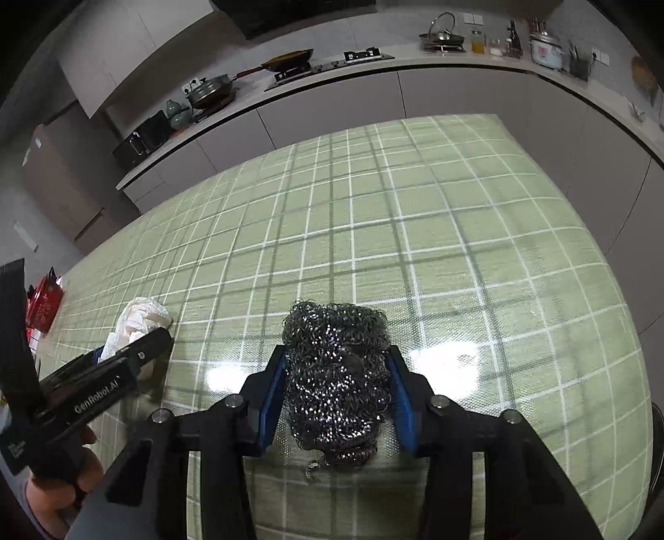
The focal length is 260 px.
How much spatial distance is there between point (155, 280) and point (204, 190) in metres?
0.153

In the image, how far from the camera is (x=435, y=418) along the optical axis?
6.9 cm

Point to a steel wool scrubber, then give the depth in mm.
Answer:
(336, 382), 95 mm

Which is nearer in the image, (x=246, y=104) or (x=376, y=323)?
(x=376, y=323)

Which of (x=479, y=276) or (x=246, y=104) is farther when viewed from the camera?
(x=246, y=104)

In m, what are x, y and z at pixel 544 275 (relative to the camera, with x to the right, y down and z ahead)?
(0.129, -0.007, 0.117)

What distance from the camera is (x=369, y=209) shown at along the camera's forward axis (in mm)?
188

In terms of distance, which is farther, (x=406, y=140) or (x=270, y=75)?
(x=270, y=75)

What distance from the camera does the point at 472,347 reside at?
0.373 ft

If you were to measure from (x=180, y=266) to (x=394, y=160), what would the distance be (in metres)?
0.237

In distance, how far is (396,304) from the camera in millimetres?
140

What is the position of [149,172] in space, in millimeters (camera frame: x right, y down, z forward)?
(-1321, -818, 1341)

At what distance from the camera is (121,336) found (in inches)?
5.82

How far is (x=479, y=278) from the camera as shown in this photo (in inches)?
5.19

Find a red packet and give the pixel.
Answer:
(44,305)

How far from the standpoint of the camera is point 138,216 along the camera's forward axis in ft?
5.396

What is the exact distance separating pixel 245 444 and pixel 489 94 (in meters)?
1.701

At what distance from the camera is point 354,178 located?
0.217 meters

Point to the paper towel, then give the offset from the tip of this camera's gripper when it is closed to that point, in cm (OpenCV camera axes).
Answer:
(139,318), offset (-15.0, -1.2, 2.4)

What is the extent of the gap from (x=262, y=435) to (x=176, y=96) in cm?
232.9
